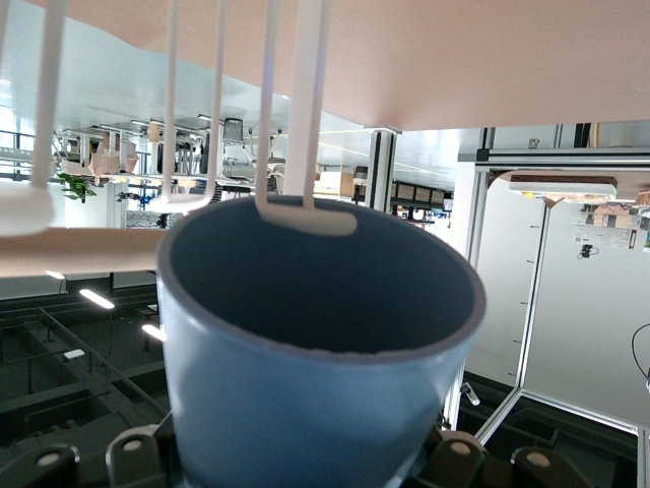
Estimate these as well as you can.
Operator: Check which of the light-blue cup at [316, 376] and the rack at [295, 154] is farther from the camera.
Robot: The rack.
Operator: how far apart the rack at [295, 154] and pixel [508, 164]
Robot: 120.0 cm.
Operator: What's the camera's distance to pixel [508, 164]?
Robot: 118.7 cm.
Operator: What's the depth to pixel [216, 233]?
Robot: 11.4 cm.
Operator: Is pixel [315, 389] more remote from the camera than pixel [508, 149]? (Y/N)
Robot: N.
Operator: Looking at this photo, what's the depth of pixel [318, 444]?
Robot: 8.4 cm.
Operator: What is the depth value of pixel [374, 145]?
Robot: 78.1 cm.
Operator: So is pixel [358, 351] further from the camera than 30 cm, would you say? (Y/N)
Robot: N.
